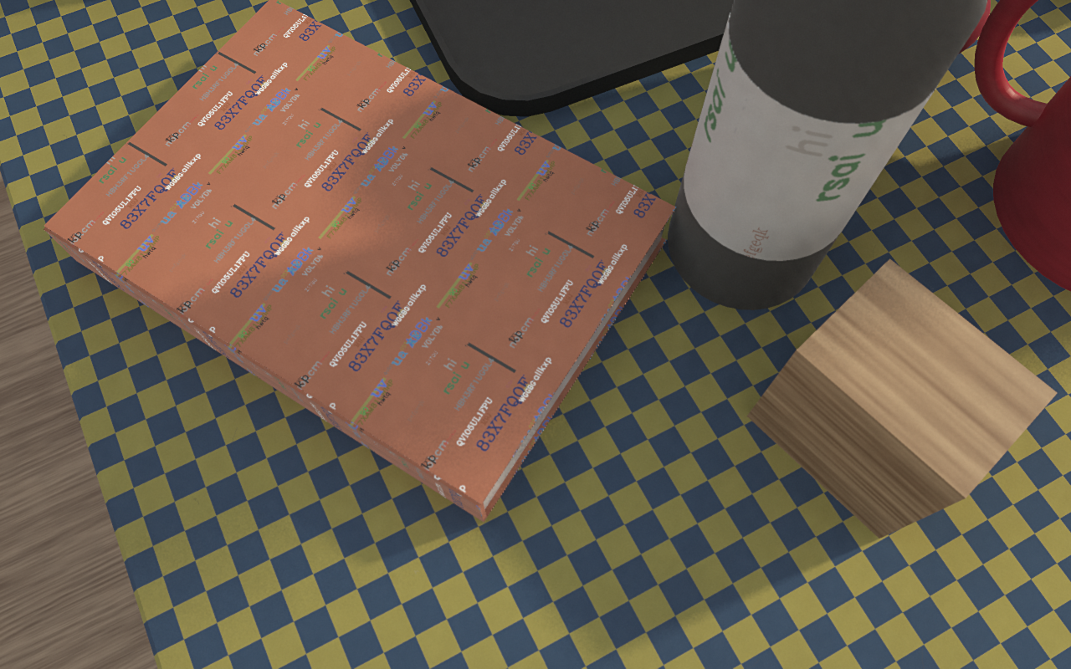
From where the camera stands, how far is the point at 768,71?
0.219 meters

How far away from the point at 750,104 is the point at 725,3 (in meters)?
0.178

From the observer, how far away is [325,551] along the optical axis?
0.951 feet

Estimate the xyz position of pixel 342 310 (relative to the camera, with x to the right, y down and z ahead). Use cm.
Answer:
(-6.8, -0.8, 29.8)

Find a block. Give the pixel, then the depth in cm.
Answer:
(899,403), 24.5 cm

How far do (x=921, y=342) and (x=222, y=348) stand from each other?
0.235 metres

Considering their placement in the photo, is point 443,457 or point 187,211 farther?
point 187,211

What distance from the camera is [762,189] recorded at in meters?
0.256

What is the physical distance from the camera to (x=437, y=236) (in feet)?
1.018

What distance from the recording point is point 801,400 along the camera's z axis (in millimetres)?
270

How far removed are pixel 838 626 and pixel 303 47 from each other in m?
0.298

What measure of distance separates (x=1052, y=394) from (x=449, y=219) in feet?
0.668

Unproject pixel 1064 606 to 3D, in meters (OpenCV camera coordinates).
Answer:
(0.178, 0.092, 0.283)

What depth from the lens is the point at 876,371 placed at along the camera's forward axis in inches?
9.80

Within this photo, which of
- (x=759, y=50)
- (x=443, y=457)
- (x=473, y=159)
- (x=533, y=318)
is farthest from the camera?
(x=473, y=159)

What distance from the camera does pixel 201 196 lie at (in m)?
0.317

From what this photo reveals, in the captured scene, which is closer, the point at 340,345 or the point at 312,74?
the point at 340,345

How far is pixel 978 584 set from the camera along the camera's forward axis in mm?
286
